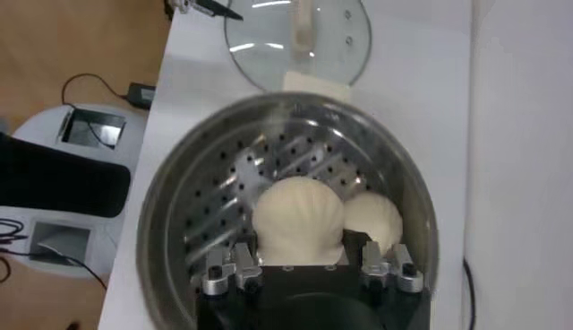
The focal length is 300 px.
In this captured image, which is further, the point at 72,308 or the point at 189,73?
the point at 72,308

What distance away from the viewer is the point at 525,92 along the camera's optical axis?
46.4 cm

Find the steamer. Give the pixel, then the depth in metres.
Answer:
[179, 224], 0.341 metres

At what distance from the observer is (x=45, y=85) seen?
1.226 m

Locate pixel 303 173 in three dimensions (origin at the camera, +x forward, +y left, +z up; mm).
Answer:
(367, -17, -4)

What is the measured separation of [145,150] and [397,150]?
40.5 cm

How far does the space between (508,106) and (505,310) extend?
32.4 cm

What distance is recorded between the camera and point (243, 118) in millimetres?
332

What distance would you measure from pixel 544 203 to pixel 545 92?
16.4 centimetres

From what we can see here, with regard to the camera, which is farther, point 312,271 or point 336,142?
point 336,142

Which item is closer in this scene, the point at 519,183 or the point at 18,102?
the point at 519,183

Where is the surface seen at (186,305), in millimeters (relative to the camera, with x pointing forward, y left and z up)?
(324, 113, -149)

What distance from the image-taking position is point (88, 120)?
1023mm

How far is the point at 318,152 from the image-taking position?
37.4 centimetres

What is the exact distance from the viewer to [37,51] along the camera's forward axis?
4.092 feet

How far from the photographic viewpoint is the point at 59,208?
814mm

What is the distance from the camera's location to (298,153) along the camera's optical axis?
0.372 meters

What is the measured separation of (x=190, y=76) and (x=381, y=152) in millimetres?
374
